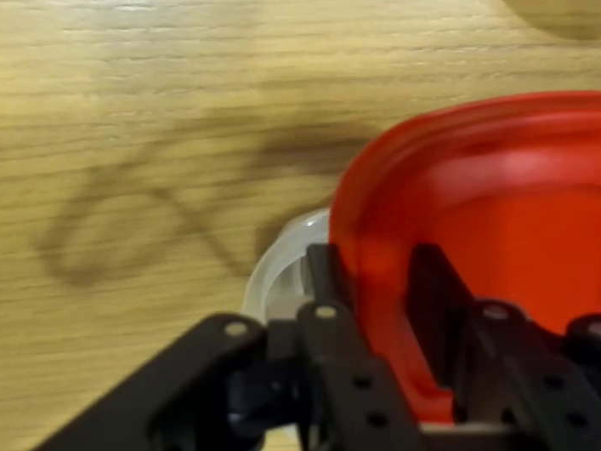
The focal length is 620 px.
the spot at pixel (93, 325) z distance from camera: 335 mm
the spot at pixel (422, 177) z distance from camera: 167 mm
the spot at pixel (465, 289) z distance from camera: 143 mm
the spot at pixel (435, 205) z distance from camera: 171 mm
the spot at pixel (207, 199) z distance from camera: 316 mm
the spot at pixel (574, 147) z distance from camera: 176 mm
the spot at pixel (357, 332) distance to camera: 122 mm
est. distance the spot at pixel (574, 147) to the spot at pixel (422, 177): 44 mm
